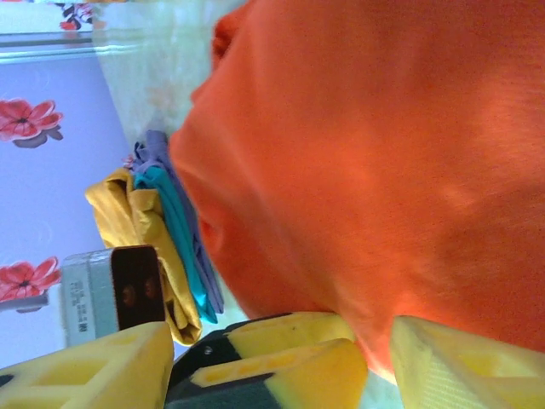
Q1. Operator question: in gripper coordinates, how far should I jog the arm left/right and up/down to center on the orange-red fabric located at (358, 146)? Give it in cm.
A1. It's 3.0 centimeters right and 3.9 centimeters up in the gripper's frame.

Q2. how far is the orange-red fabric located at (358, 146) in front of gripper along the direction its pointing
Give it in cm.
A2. About 5.5 centimeters along the axis.

